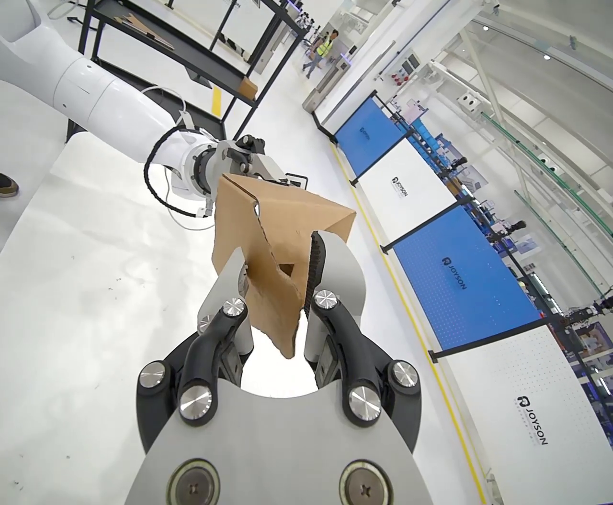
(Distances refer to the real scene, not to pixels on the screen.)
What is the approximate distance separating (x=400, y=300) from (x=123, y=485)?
8.446ft

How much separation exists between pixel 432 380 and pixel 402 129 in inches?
114.82

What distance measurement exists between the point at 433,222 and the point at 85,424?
298.7 centimetres

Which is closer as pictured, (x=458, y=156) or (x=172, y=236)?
(x=172, y=236)

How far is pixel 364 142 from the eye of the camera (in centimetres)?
331.7

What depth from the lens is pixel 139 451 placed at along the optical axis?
292 mm

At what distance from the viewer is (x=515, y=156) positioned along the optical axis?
3862 millimetres

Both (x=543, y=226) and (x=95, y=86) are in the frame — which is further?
(x=543, y=226)

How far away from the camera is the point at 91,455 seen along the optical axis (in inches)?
10.29

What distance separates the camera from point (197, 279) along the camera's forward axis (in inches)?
18.96

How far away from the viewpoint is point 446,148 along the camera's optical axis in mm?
4397

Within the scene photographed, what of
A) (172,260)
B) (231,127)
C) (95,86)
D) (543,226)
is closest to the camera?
(95,86)

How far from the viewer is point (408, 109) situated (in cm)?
428.6

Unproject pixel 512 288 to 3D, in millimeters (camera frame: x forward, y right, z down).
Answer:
(2016, 1985, 378)

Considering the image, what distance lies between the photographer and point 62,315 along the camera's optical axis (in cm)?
31.9

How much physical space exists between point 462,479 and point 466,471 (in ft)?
0.34

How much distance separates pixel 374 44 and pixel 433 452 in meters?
4.18

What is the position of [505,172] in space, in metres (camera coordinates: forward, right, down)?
(3.923, 3.763, -1.327)

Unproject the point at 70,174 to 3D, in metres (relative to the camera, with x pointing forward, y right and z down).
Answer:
(0.431, -0.426, -0.139)

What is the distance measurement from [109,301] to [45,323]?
8.0 centimetres

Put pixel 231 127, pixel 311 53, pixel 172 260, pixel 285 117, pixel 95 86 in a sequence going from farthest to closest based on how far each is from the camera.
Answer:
pixel 311 53 > pixel 285 117 > pixel 231 127 > pixel 172 260 > pixel 95 86

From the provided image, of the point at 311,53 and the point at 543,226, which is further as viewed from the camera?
the point at 311,53

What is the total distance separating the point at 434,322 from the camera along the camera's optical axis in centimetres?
241.0
